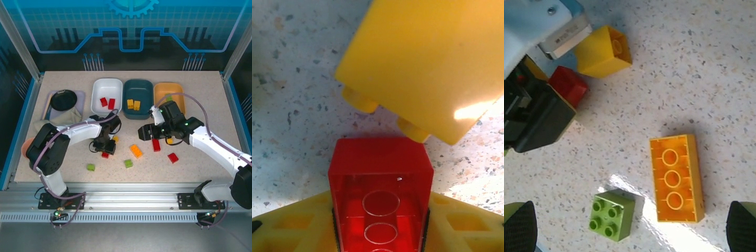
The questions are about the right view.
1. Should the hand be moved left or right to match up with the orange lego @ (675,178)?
Right
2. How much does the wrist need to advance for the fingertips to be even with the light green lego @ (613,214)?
11.6 centimeters
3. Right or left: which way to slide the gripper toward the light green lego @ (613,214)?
Left
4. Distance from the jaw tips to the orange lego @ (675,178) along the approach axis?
11.0 centimeters
